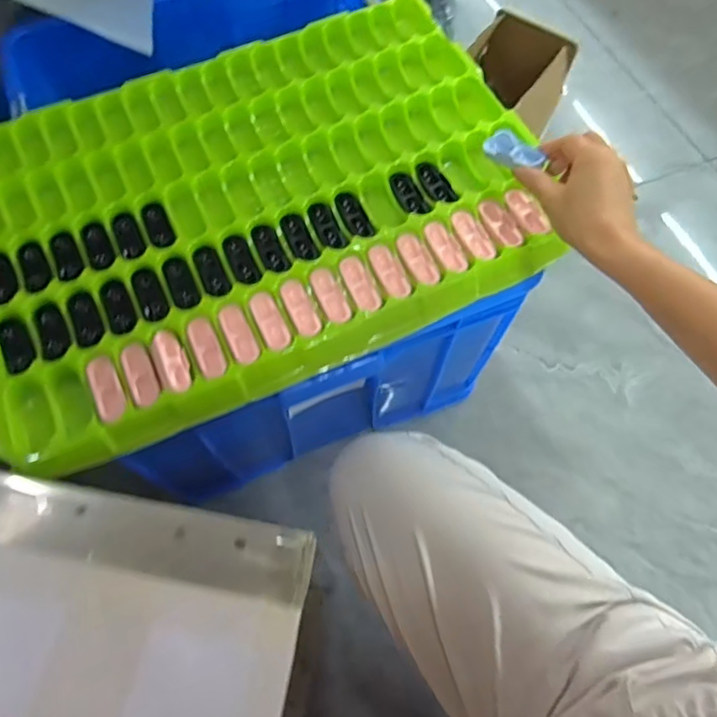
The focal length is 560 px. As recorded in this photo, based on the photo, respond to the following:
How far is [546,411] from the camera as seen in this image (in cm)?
87.3

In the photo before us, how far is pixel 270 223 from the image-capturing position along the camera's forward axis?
0.57 meters

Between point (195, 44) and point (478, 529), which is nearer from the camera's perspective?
point (478, 529)

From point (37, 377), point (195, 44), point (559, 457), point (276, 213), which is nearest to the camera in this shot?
point (37, 377)

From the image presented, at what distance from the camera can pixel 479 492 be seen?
532 mm

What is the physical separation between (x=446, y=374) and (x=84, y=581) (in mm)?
506

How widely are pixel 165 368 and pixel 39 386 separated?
10.5 cm

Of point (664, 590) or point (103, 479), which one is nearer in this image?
point (103, 479)

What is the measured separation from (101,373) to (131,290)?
90 millimetres

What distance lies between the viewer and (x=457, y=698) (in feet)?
1.62

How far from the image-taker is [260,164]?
1.934 ft

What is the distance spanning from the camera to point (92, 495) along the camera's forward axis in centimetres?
31.7

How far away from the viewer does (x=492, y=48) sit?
91.5 centimetres

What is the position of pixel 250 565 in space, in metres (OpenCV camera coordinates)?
(-0.059, 0.110, 0.304)

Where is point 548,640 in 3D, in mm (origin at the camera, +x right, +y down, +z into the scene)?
(148, 220, 454)

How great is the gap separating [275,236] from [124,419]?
0.751 ft

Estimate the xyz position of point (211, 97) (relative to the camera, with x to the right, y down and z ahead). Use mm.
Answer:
(-175, -311, 643)

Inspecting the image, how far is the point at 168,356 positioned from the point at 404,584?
11.68 inches

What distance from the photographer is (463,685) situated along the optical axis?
48.7 cm

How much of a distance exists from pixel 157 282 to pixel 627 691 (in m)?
0.51

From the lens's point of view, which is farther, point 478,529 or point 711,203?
point 711,203

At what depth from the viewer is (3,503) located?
1.033 ft

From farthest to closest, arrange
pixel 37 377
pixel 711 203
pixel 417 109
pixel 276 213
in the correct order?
pixel 711 203, pixel 417 109, pixel 276 213, pixel 37 377
